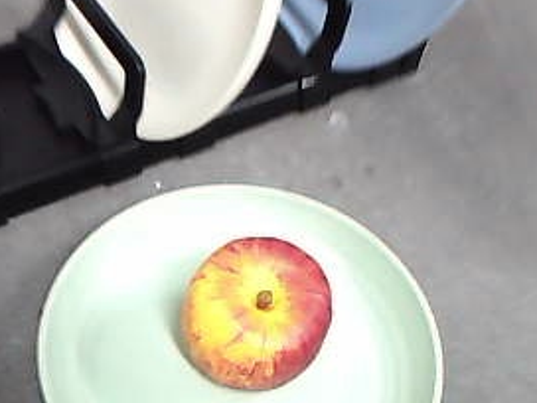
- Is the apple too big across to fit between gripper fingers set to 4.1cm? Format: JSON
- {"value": true}
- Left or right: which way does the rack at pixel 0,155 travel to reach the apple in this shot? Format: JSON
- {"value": "right"}
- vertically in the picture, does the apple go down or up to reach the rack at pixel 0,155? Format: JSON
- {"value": "up"}
